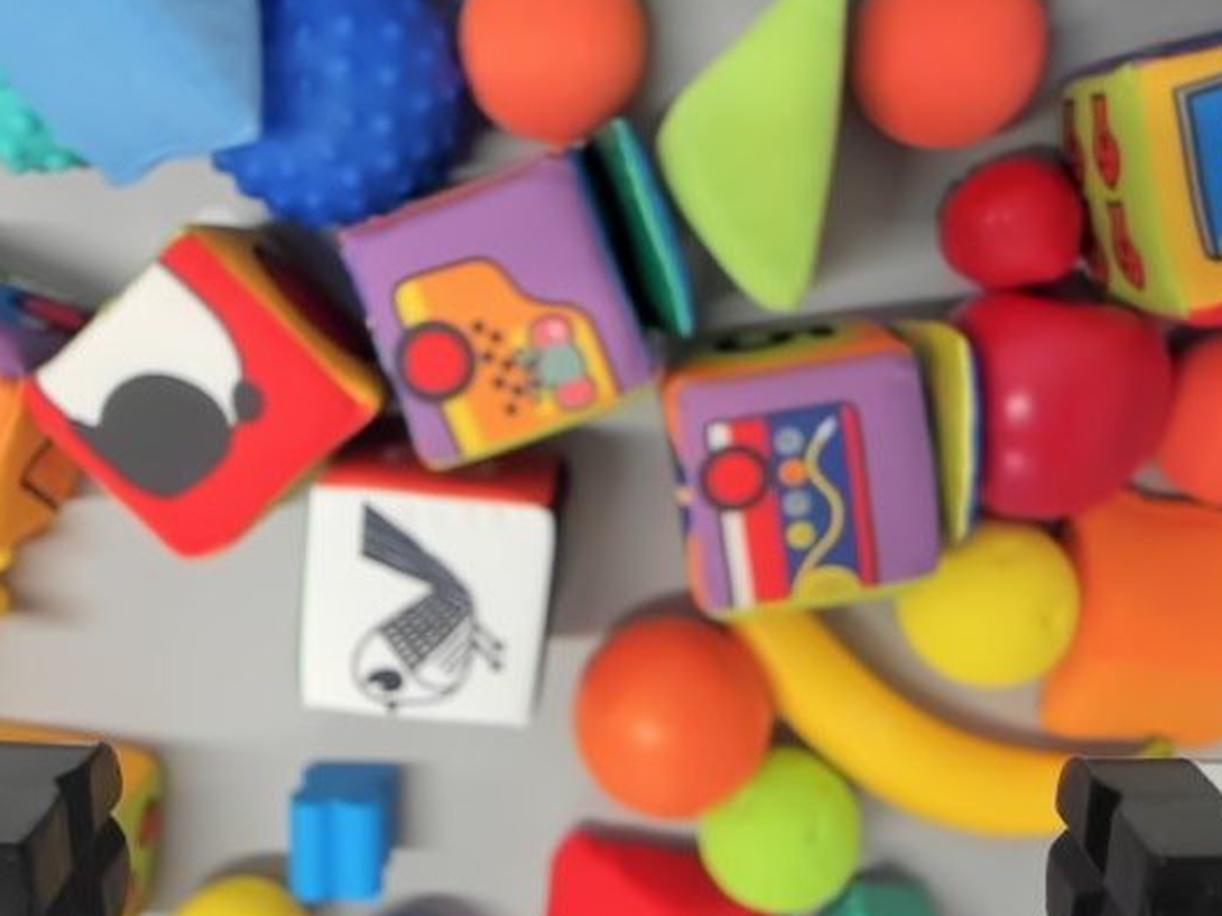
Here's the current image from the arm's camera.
the green ball at pixel (780, 833)_width:
60 mm
the white bird cube at pixel (427, 599) or the grey bin in front:
The white bird cube
distance between the red-and-white cube at pixel (198, 386) and the orange ball at pixel (671, 717):
190 mm
farther from camera (the red apple vs the small blue brick):
The small blue brick
